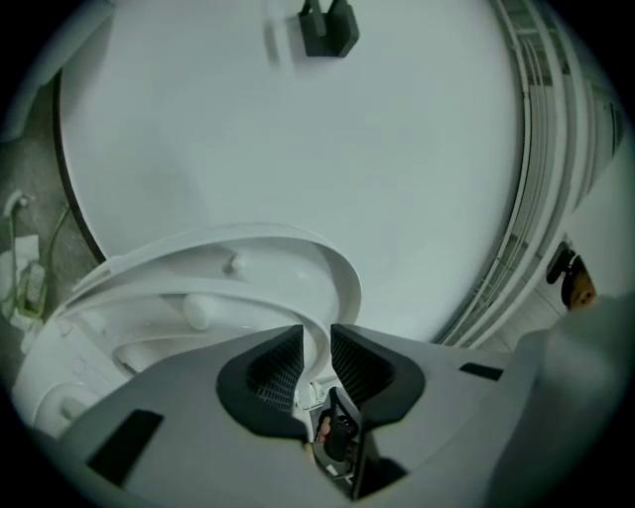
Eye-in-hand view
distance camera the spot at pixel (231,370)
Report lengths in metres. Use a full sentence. The spot at pixel (231,370) is at a depth of 0.050 m.
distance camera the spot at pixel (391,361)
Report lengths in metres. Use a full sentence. The spot at pixel (391,361) is at a depth of 0.056 m.
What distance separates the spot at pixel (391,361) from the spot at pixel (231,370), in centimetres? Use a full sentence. The spot at pixel (231,370) lies at a distance from the spot at pixel (391,361) of about 7.1 cm.
